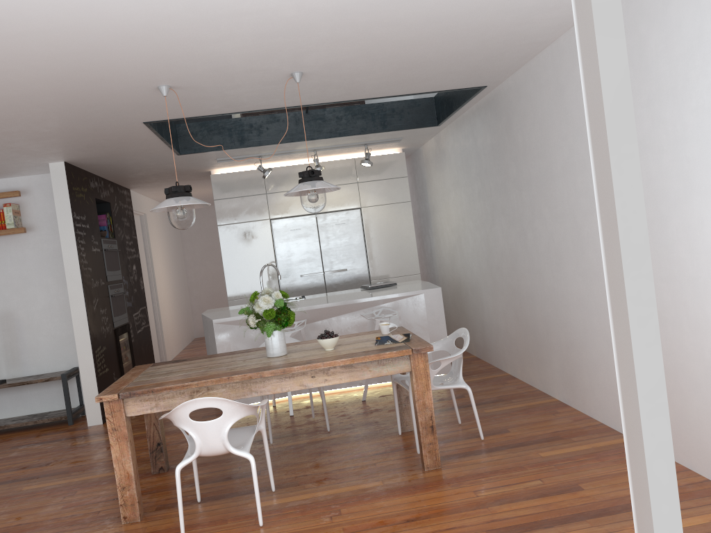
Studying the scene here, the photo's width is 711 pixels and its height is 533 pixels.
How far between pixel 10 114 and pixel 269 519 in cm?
304

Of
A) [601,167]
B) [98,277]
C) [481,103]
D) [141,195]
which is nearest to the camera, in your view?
[601,167]

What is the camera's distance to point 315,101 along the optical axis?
4745 millimetres

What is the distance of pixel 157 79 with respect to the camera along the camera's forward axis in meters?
3.68

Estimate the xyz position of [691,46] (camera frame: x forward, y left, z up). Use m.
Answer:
(2.73, -1.49, 0.98)

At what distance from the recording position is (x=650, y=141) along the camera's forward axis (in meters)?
3.12

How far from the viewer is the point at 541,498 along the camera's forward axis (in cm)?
305

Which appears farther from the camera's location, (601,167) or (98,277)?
(98,277)

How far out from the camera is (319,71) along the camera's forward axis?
3.95m

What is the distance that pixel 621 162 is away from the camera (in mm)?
1713

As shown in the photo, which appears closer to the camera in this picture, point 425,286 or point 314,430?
point 314,430

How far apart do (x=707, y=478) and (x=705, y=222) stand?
1274mm

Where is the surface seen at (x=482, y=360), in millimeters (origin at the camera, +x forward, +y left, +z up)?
(6448, -1327, -985)

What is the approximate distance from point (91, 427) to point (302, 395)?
6.54 ft

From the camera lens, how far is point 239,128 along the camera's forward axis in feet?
20.5

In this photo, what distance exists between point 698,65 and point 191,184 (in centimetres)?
692

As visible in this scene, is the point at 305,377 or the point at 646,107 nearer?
the point at 646,107

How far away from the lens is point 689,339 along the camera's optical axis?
3.02 m

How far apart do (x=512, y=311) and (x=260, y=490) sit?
2.77 m

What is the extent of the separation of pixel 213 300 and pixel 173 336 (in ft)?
7.25

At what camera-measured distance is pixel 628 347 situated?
1.75 m

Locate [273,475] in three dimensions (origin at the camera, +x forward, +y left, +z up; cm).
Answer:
(387, 52, -132)

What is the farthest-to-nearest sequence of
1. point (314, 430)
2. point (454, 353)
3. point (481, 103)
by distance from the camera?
1. point (481, 103)
2. point (314, 430)
3. point (454, 353)
